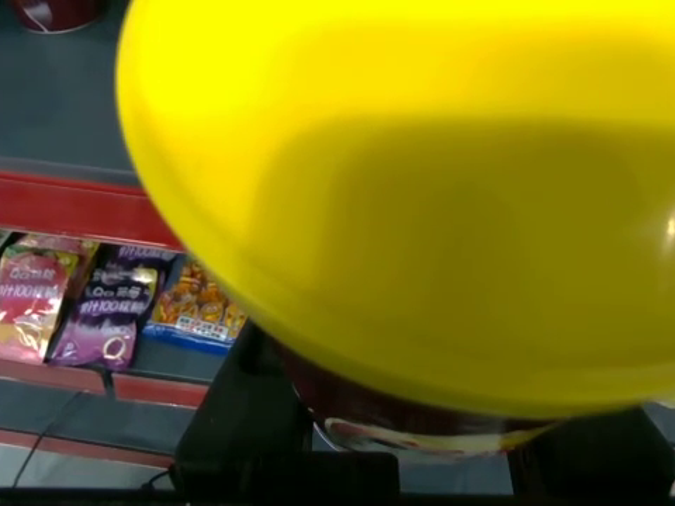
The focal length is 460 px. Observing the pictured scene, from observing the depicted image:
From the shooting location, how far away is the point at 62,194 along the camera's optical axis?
290 millimetres

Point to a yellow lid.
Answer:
(477, 183)

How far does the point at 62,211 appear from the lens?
29.4cm

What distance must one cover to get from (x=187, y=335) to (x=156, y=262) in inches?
5.67

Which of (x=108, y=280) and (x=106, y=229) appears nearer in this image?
(x=106, y=229)

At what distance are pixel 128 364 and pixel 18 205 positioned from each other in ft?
1.36

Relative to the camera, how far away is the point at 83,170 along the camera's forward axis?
296 mm

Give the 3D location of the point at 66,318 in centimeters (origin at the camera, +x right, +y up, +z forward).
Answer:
(-39.2, -9.5, 69.6)

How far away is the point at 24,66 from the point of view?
0.36 m

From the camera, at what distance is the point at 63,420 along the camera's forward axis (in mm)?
1003

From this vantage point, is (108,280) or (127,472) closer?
(108,280)

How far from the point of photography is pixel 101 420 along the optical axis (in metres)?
1.00

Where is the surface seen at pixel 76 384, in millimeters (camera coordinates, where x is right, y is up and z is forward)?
(-372, -189, 683)

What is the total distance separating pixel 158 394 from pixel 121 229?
0.44m

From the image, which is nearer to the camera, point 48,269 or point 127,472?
point 48,269

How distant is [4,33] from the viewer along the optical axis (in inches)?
15.46

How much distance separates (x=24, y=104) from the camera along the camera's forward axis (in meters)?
0.34

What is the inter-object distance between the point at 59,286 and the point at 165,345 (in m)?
0.18
